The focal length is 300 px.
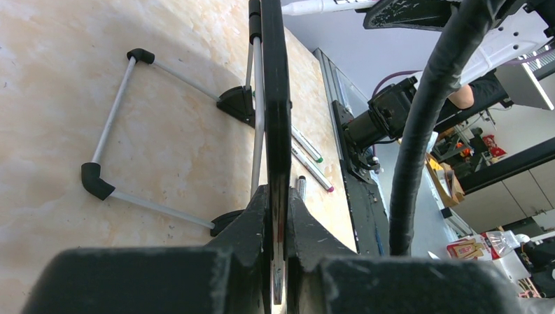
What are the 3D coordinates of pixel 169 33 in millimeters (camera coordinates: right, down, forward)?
(-121, -139, 338)

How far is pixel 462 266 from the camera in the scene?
0.04 metres

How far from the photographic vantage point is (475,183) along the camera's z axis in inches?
146.84

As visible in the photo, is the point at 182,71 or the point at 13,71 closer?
the point at 13,71

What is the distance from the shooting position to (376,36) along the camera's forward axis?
30.62 inches

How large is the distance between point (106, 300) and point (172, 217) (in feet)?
0.65

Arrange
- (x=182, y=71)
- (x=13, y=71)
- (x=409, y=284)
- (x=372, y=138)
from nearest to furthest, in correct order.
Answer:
(x=409, y=284) → (x=13, y=71) → (x=182, y=71) → (x=372, y=138)

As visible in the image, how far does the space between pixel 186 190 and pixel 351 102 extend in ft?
1.99

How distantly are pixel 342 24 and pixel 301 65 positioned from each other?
0.718 ft

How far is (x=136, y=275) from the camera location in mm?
38

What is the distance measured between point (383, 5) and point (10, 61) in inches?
9.84

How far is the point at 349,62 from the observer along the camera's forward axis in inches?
32.74

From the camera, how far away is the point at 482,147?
12.692 feet

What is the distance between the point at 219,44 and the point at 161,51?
0.378 feet

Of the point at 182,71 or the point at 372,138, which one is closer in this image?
the point at 182,71

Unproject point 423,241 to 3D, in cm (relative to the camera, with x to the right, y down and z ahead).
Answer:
(30.1, 17.4, 61.9)

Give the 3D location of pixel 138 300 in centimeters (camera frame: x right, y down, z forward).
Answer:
(-1.7, 1.8, 3.7)

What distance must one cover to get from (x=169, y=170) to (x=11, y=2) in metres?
0.16

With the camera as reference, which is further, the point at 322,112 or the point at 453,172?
the point at 453,172

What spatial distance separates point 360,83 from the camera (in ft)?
2.90

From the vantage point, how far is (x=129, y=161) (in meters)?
0.22

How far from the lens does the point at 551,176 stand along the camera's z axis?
336.0cm

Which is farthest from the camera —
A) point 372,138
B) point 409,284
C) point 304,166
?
point 372,138
